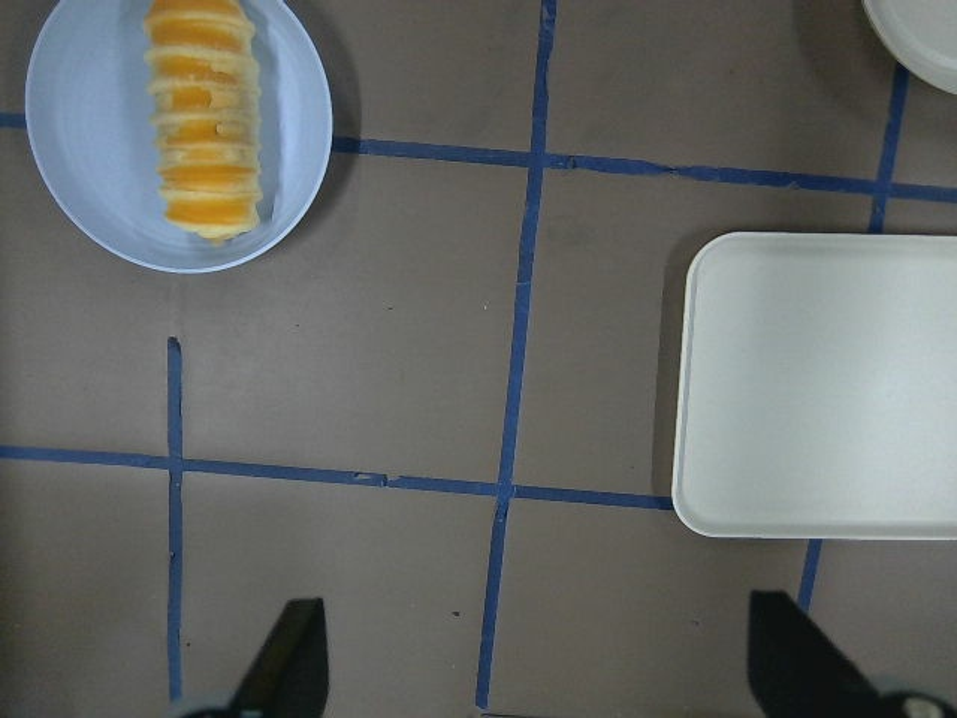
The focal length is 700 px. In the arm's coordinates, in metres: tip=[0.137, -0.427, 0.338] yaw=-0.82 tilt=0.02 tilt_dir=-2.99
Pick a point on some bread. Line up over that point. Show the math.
Bread: pixel (204, 86)
Going straight down, the gripper lands at: (505, 378)
Gap right in the picture ≈ -0.181 m
Gap up in the picture ≈ 0.192 m
Picture right, in the arm's axes = (cos(yaw), sin(yaw)) = (cos(-0.82), sin(-0.82)) = (0.682, -0.731)
Picture up, in the arm's axes = (-sin(yaw), cos(yaw)) = (0.731, 0.682)
Move = gap right × picture right + gap up × picture up = -0.181 × (0.682, -0.731) + 0.192 × (0.731, 0.682) = (0.017, 0.263) m
Target = tip + move = (0.137, -0.427) + (0.017, 0.263) = (0.154, -0.164) m
Distance to move = √(0.017² + 0.263²) = 0.264 m
Lined up before moving (within 0.02 m)? 0.264 ≥ 0.02, so no
